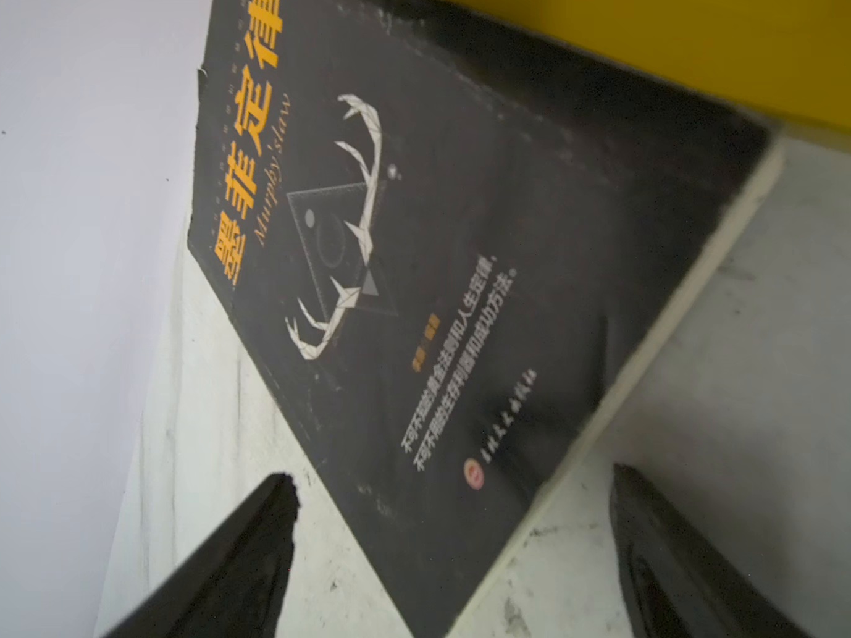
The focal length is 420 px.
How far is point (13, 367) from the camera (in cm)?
27.5
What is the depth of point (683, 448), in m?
0.090
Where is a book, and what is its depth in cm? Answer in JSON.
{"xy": [474, 206], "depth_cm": 9.7}
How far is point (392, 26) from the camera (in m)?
0.110
